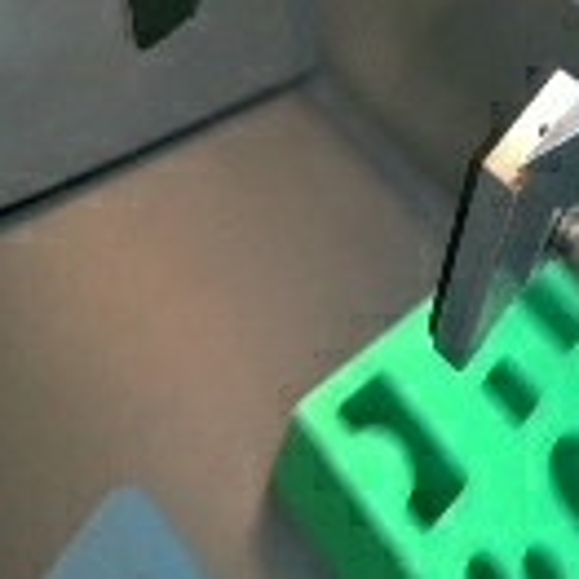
What's the camera depth reading for the point at (196, 90)?
(1) 0.341 m
(2) 0.513 m
(3) 1.160 m
(4) 0.771 m
Answer:
2
Check which of the point at (218, 245) and the point at (130, 382) is farther from the camera.
(1) the point at (130, 382)
(2) the point at (218, 245)
Answer:
2
Check whether the distance from the camera to the point at (386, 183) exceeds 0.23 m.
(1) No
(2) Yes
Answer:
2
Guess how far the point at (152, 391) is from the lens.
(1) 0.769 m
(2) 1.552 m
(3) 0.381 m
Answer:
3
What is the depth value of the point at (298, 320)?
(1) 0.207 m
(2) 0.945 m
(3) 2.019 m
(4) 0.443 m
Answer:
4
i need the depth for the point at (360, 483)
(1) 0.327 m
(2) 0.180 m
Answer:
1
